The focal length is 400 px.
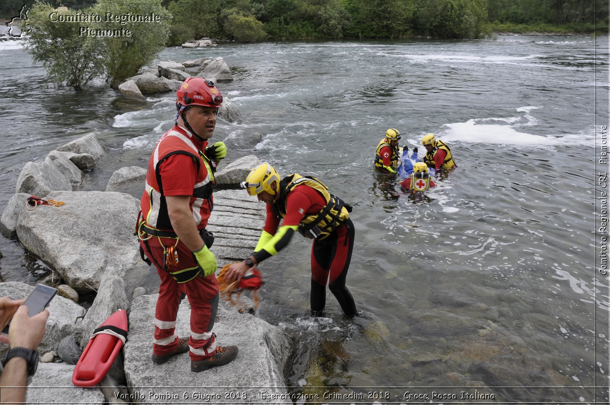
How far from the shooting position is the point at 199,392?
12.0 ft

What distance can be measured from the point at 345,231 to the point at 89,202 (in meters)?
5.15

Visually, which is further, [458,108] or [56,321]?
[458,108]

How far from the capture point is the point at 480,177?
34.0ft

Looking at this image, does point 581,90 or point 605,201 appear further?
point 581,90

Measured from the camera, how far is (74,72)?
21.0m

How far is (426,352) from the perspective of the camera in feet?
16.0

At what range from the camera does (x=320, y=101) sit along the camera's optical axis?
1872cm

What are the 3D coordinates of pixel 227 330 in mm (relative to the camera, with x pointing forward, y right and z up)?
(4508, -887, -1453)

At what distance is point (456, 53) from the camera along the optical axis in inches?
1388

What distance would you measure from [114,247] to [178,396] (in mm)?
3730

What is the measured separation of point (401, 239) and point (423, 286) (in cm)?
152

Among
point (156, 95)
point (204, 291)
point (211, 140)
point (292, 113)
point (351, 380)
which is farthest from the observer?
point (156, 95)

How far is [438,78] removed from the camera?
23812mm

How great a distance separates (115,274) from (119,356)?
5.06 ft

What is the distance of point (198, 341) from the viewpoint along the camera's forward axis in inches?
148

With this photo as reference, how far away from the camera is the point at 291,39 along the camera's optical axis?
5197 cm

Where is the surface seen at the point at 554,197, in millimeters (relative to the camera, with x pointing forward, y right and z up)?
(9125, 5754, 123)

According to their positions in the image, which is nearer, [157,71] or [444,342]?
[444,342]

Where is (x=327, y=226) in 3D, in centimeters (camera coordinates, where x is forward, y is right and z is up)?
(454, 26, -28)

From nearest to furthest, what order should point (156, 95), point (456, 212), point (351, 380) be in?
1. point (351, 380)
2. point (456, 212)
3. point (156, 95)

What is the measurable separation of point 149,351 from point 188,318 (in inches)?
27.5

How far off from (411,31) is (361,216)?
52.4m
